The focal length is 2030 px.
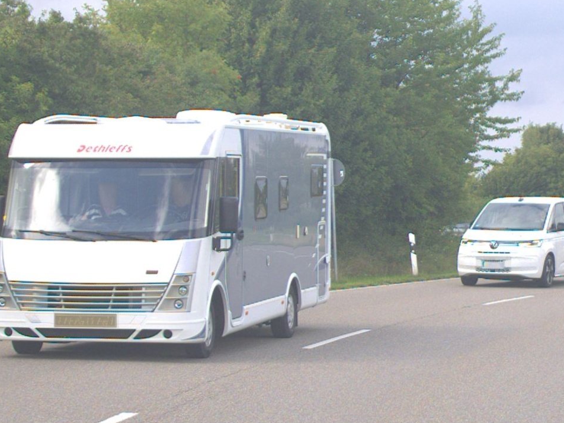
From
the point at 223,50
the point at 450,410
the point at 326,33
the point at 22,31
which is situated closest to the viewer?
the point at 450,410

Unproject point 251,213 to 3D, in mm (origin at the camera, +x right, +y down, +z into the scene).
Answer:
(-325, 20, 21750)

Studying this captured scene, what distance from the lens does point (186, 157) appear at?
21818 millimetres

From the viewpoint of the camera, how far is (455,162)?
53.7 meters

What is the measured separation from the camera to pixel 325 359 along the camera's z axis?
2117 cm

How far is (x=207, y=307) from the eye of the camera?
2120 centimetres

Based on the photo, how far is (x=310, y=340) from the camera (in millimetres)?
24032

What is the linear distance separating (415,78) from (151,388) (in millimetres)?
37274

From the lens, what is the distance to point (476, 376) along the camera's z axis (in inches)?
761

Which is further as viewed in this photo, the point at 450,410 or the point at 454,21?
the point at 454,21

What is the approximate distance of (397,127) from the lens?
51037 millimetres

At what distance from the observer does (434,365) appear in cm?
2061

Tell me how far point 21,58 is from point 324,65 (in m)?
15.6

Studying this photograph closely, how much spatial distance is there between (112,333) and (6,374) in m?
2.87

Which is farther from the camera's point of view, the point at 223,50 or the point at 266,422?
the point at 223,50

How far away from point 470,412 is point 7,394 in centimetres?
378

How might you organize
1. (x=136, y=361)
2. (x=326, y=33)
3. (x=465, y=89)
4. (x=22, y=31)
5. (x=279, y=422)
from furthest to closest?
1. (x=465, y=89)
2. (x=326, y=33)
3. (x=22, y=31)
4. (x=136, y=361)
5. (x=279, y=422)

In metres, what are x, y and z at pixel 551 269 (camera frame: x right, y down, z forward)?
(5.64, 1.20, 42.25)

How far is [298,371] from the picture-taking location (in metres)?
19.4

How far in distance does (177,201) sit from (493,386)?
25.1 ft

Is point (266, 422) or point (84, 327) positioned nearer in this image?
point (266, 422)

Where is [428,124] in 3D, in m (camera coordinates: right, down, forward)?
(3.98, -2.37, 55.29)

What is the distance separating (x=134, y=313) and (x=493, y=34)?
3532 centimetres
